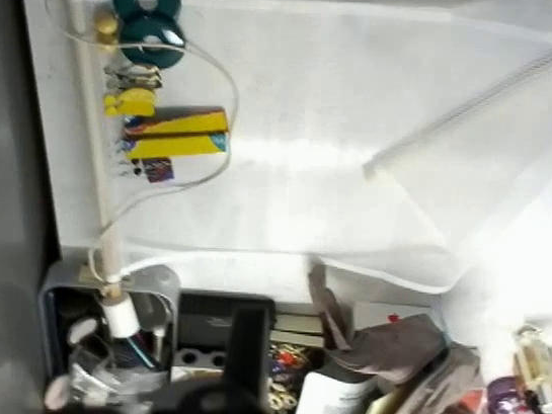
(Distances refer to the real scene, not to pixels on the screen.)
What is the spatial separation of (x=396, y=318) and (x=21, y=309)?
407 mm

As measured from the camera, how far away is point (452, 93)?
2.301 ft

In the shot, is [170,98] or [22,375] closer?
[170,98]

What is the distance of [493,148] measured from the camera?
73.8 centimetres

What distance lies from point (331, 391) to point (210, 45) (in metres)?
0.398

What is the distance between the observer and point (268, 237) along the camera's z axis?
2.672 ft

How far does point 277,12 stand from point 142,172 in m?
0.214

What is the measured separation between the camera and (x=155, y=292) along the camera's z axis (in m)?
0.819

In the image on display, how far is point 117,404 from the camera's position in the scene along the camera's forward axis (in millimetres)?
914

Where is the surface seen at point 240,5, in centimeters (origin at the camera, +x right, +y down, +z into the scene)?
(-3.0, -17.3, 65.6)

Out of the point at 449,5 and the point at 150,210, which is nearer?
the point at 449,5

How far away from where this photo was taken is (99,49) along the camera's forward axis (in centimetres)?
66.9

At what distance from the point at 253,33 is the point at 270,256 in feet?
0.859

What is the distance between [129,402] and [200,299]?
0.175 m

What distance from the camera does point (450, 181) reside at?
2.501 ft

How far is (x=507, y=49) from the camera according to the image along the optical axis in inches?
26.51

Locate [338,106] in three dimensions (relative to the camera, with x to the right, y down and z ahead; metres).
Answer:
(0.060, -0.095, 0.714)

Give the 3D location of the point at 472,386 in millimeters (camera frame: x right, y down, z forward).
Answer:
(219, 200, 810)

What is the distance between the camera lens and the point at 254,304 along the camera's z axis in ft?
2.808

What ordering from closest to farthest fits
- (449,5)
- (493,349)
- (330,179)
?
(449,5) → (330,179) → (493,349)

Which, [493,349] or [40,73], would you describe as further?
[493,349]

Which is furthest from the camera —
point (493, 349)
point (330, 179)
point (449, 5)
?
point (493, 349)

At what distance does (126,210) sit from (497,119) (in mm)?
385
